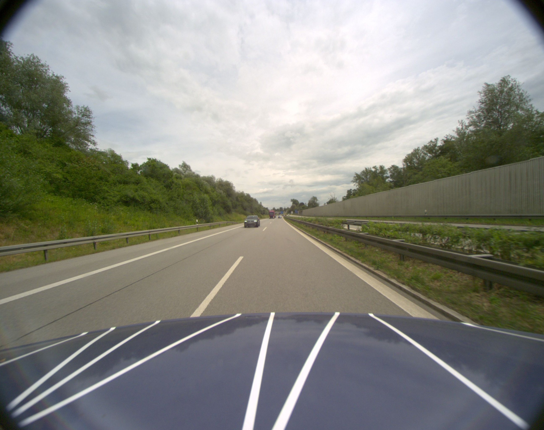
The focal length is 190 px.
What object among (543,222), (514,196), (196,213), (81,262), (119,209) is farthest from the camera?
(196,213)

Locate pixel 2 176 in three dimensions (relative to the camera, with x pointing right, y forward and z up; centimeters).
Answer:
(-1405, 993, 210)

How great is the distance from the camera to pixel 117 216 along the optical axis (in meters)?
18.1

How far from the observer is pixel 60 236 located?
11.4 m

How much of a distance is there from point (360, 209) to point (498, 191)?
25.2m

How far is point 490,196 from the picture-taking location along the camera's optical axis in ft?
53.5

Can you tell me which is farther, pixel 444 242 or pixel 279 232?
pixel 279 232

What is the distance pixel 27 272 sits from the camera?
21.6 feet

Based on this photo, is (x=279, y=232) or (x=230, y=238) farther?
(x=279, y=232)

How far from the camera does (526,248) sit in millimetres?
2929

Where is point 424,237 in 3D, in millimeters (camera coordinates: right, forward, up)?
(4096, 5159, -538)

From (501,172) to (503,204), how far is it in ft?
8.61

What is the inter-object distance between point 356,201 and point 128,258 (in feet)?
141

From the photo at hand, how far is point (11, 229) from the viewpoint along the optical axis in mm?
10290

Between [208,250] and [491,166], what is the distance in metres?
27.1

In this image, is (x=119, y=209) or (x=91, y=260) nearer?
(x=91, y=260)

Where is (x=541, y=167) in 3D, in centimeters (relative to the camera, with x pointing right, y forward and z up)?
(1846, 1315, 339)

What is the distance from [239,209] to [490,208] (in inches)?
2622

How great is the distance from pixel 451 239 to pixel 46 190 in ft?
79.3

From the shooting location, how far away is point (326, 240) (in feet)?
34.4

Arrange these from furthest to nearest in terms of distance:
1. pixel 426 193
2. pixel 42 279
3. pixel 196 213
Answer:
pixel 196 213
pixel 426 193
pixel 42 279

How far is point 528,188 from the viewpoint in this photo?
13.9 m

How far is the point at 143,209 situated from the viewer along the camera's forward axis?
22020 mm
